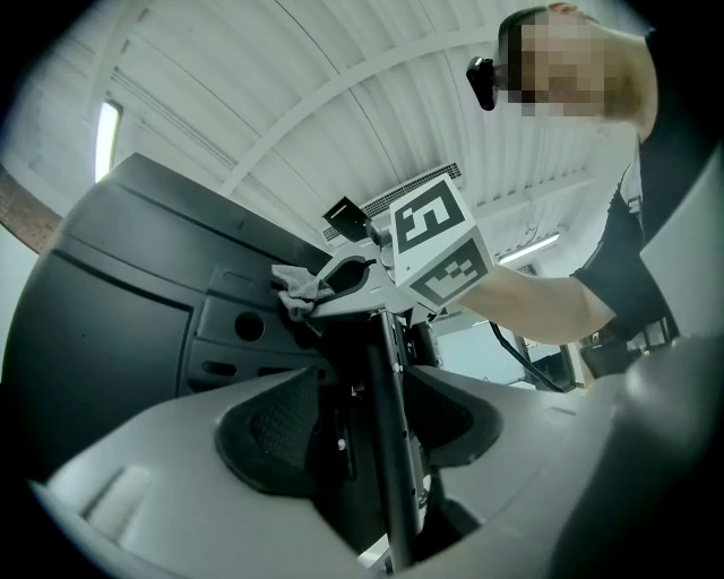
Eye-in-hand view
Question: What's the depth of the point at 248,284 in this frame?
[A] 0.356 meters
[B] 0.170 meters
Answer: B

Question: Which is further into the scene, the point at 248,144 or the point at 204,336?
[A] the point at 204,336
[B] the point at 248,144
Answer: B

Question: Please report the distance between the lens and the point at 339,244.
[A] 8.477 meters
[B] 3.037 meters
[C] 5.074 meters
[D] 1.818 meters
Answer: D

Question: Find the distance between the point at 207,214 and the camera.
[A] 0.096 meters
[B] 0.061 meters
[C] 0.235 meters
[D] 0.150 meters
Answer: C

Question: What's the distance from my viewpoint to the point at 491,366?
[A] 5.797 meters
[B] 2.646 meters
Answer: B

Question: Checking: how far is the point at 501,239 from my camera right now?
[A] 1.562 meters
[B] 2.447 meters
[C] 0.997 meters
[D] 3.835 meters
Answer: B

